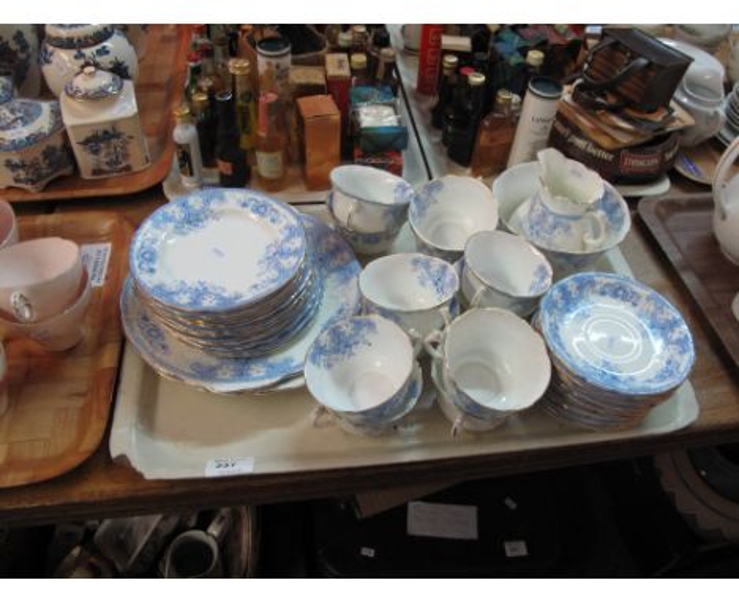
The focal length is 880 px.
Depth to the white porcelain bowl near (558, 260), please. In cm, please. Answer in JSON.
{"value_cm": 78.8}
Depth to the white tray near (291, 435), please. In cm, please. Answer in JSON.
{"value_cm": 72.1}
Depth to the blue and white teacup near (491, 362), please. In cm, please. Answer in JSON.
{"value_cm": 74.1}
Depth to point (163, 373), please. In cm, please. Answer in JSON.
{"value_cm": 72.5}
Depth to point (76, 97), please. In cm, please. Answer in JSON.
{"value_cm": 84.9}
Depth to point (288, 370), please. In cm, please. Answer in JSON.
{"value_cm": 72.9}
